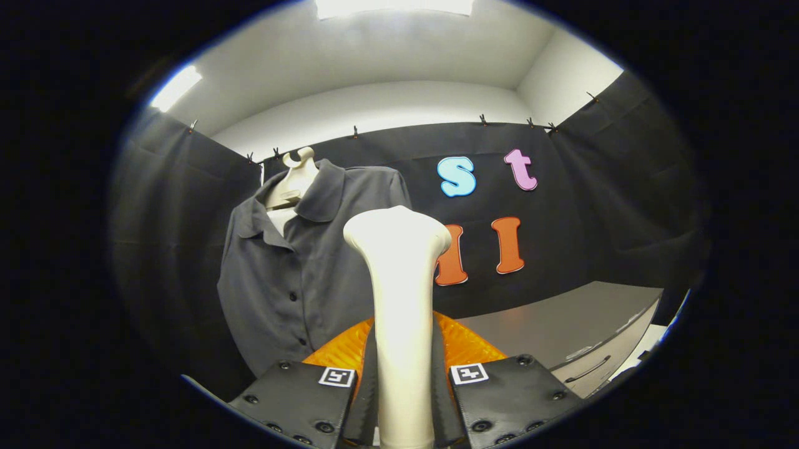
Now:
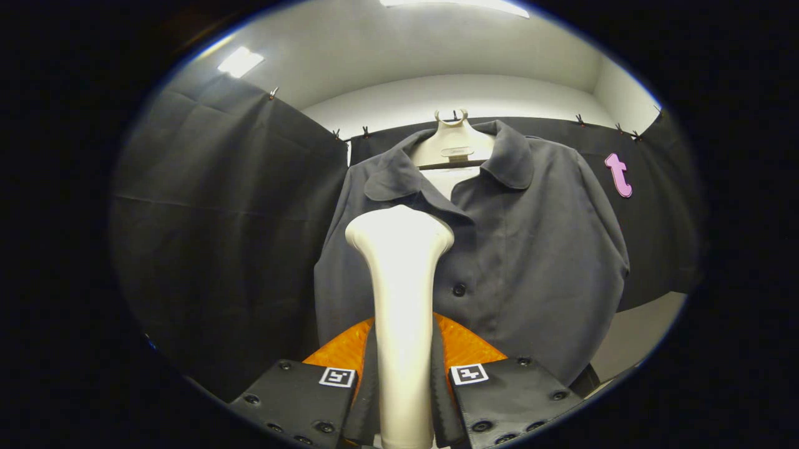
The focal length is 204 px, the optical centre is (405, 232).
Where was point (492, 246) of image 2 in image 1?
[308, 266]
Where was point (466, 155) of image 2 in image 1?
[297, 196]
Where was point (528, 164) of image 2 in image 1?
[336, 199]
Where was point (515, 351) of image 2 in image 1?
hidden
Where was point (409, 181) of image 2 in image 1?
[257, 223]
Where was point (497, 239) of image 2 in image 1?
[310, 261]
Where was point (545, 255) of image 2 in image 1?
[344, 271]
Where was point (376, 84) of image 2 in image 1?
[292, 98]
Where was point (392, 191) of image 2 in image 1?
[252, 230]
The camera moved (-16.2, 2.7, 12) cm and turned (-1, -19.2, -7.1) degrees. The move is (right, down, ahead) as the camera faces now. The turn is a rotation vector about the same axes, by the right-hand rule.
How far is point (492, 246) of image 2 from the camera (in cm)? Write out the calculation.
Match in image 1: (308, 266)
Lens distortion: too large to triangulate
Estimated depth ≈ 22.7 cm
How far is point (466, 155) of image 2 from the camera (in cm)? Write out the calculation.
Match in image 1: (297, 196)
Lens distortion: too large to triangulate
Estimated depth ≈ 27.6 cm
